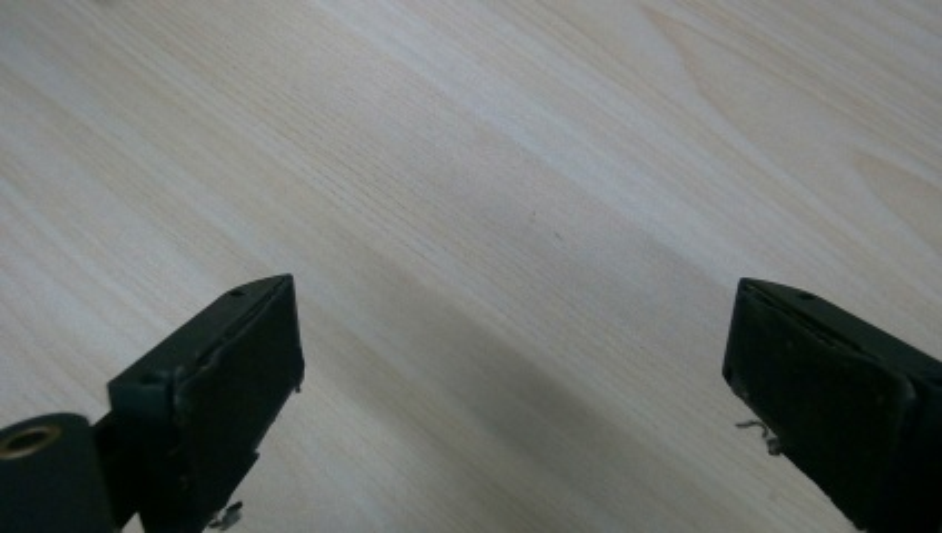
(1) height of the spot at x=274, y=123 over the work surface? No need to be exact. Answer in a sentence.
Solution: It's 0in up.
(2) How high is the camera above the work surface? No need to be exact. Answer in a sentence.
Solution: The camera is at 6in.
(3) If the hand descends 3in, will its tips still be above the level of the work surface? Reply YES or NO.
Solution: NO
